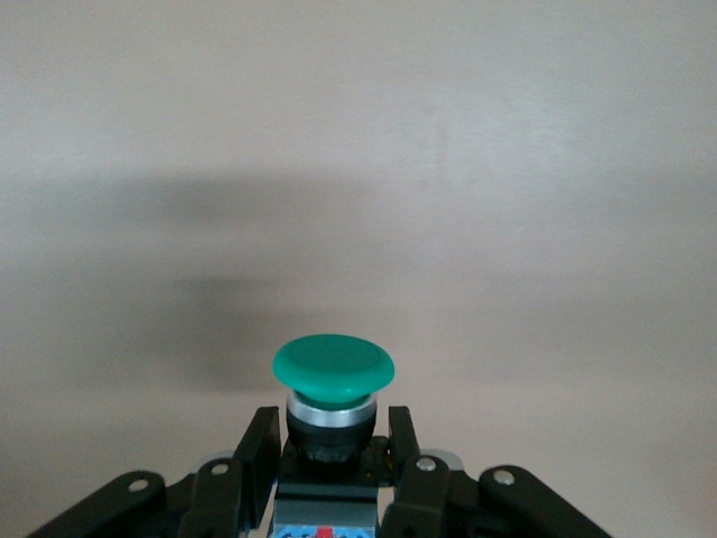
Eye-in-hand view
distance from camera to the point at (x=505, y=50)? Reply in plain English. Depth: 26.5 cm.
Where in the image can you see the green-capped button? (x=332, y=381)
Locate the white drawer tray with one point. This photo doesn't show any white drawer tray.
